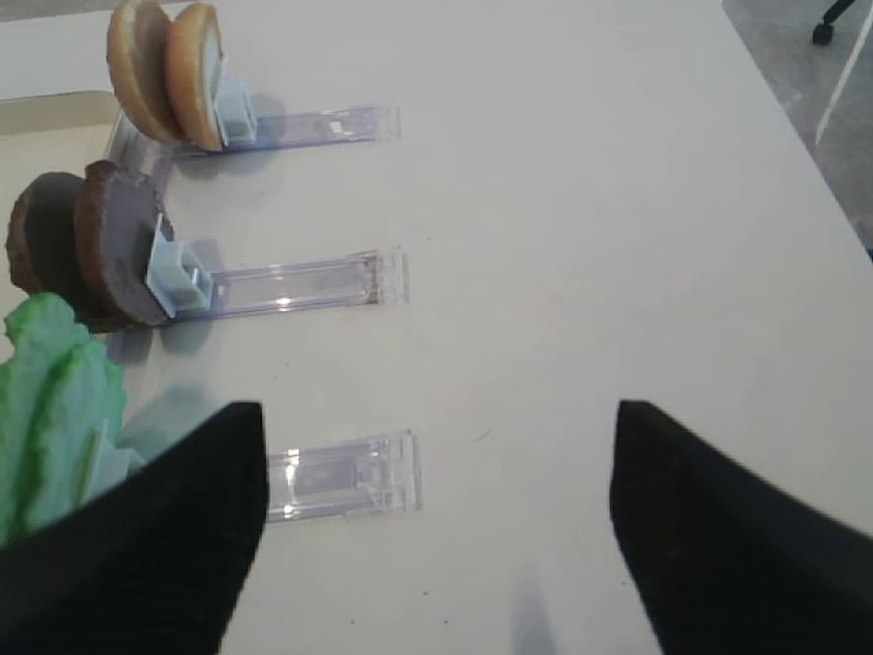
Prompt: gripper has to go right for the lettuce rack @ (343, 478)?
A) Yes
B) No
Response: B) No

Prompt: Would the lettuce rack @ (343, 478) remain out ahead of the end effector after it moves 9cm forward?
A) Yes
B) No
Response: A) Yes

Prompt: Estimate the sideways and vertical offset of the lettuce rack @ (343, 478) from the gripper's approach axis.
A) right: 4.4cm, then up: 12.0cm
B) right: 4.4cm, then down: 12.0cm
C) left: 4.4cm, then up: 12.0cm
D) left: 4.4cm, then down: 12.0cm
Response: D) left: 4.4cm, then down: 12.0cm

